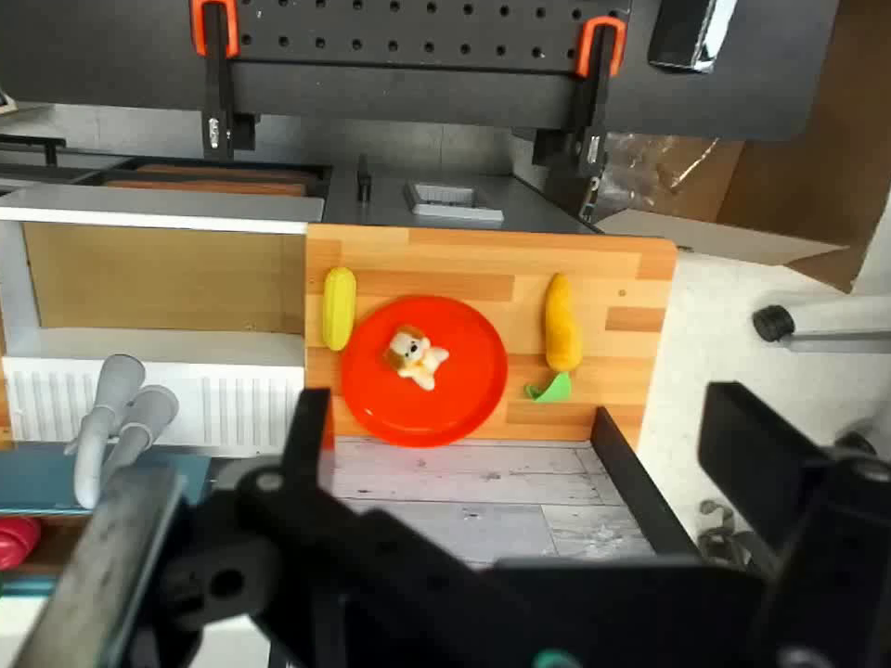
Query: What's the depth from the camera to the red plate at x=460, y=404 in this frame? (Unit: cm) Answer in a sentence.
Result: The distance between the lens and the red plate at x=460, y=404 is 73.5 cm.
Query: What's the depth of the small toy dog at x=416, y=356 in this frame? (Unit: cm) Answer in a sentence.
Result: The distance between the lens and the small toy dog at x=416, y=356 is 68.7 cm.
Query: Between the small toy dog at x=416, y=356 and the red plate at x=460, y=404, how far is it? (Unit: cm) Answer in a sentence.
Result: In the real scene, the red plate at x=460, y=404 and the small toy dog at x=416, y=356 are separated by 8.6 cm, point to point.
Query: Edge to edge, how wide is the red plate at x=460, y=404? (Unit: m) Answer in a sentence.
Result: Side to side, the width of the red plate at x=460, y=404 is about 0.176 m.
